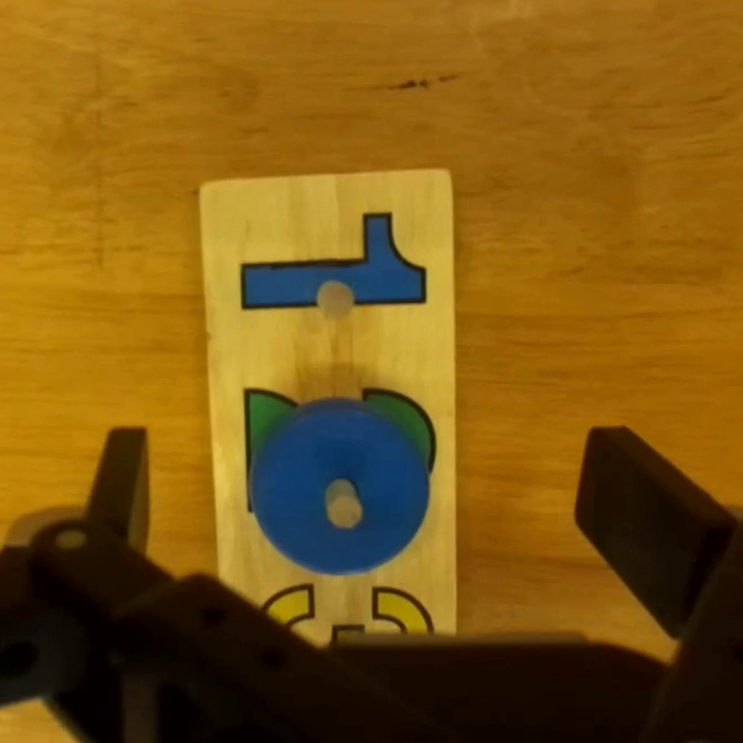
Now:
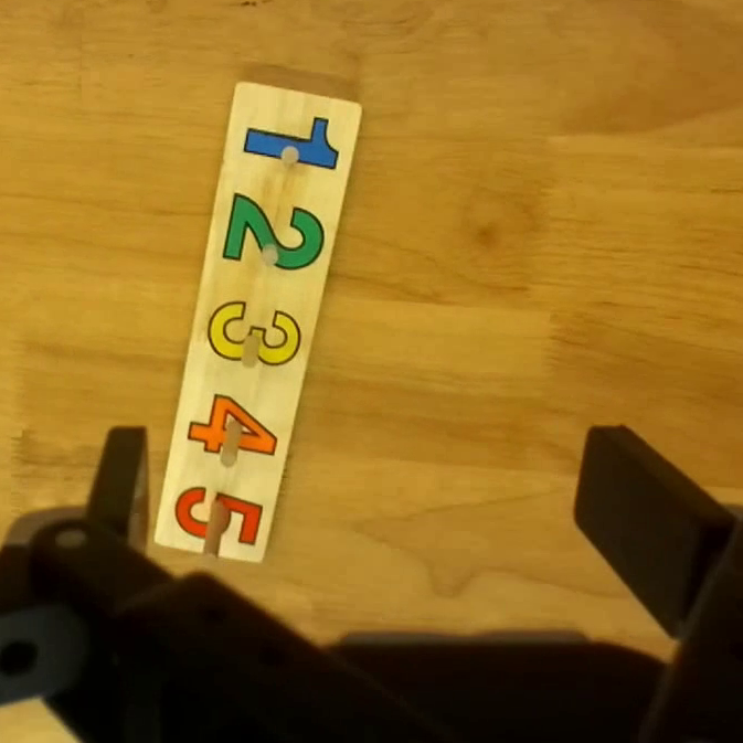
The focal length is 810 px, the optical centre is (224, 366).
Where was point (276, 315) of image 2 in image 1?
hidden
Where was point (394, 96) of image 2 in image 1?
[699, 236]
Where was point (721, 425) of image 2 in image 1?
out of view
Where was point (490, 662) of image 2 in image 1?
on the gripper
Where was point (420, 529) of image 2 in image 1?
out of view
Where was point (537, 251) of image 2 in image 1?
out of view
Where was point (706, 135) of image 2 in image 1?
out of view
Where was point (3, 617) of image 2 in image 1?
on the gripper
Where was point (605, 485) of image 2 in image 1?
on the gripper
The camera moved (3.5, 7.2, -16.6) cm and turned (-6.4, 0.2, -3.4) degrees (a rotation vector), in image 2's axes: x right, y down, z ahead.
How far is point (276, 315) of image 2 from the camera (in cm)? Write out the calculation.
In image 1: hidden, so can't triangulate
Estimated depth: about 36.7 cm
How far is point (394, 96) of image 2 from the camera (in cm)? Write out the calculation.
In image 1: (699, 236)
Lens distortion: small
With the camera's turn undone = (699, 236) rotated by (6.4, -0.2, 3.4) degrees = (716, 171)
Parallax in x = 716 - 394 = 322 px
Pixels from centre = 716 - 224 = 492 px
Depth = (focal length * move right - pixels from centre * move ahead) / parallax = (810 * 3.5 - 492 * (-16.6)) / 322 = (2835 - (-8167.2)) / 322 = 11002.2 / 322 = 34.2 cm
